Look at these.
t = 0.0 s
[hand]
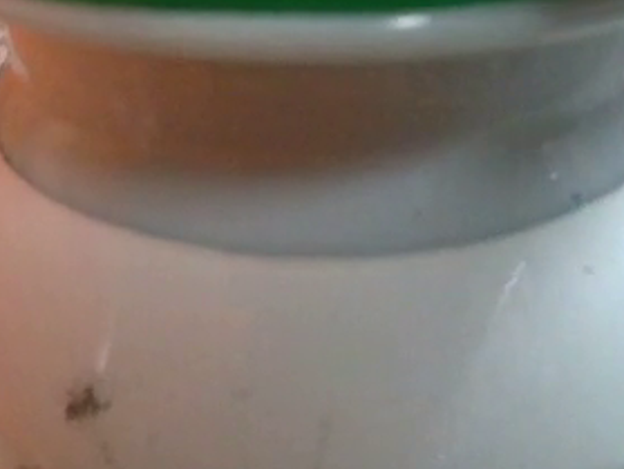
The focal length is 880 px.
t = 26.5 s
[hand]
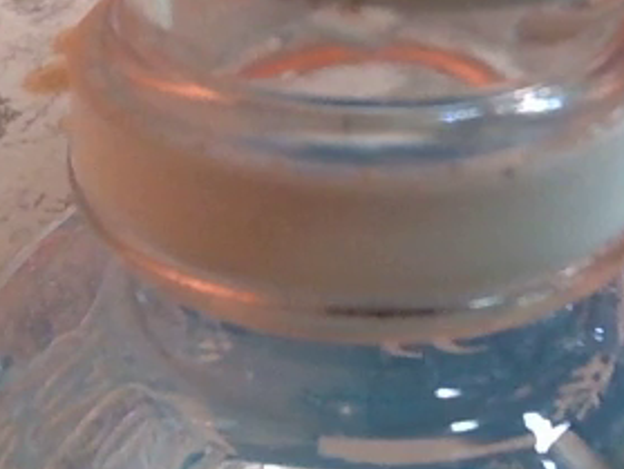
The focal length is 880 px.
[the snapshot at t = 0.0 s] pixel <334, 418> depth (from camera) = 0.059 m.
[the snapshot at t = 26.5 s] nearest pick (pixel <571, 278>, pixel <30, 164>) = Pixel <571, 278>.
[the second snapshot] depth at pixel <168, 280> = 0.249 m.
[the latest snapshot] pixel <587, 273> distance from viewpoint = 0.252 m.
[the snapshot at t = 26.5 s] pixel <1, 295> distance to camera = 0.237 m.
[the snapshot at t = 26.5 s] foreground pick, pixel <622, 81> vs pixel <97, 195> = Pixel <97, 195>.
